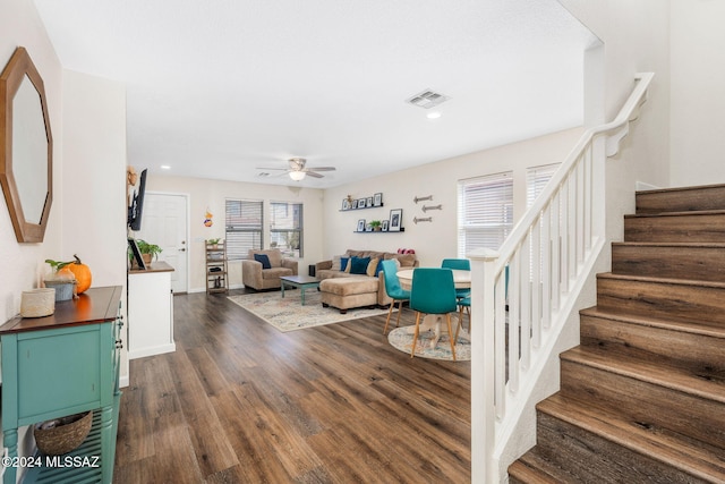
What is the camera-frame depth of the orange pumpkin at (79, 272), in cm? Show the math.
Edge pixels: (73, 255), (90, 288)
Actual span across the view ≈ 22.7 cm
Span in the image = sqrt((90 - 73)^2 + (288 - 255)^2) = 37 px
Focal length ≈ 330 px
Depth = focal length * actual span / span in the image = 330 * 22.7 / 37 = 202.5 cm
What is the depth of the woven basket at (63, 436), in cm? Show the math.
Edge pixels: (34, 439), (92, 425)
Actual span across the view ≈ 30.3 cm
Span in the image = sqrt((92 - 34)^2 + (439 - 425)^2) = 60 px
Depth = focal length * actual span / span in the image = 330 * 30.3 / 60 = 166.7 cm
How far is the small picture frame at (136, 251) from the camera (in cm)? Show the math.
Edge pixels: (130, 237), (142, 269)
Actual span across the view ≈ 35.8 cm
Span in the image = sqrt((142 - 130)^2 + (269 - 237)^2) = 34 px
Depth = focal length * actual span / span in the image = 330 * 35.8 / 34 = 347.5 cm
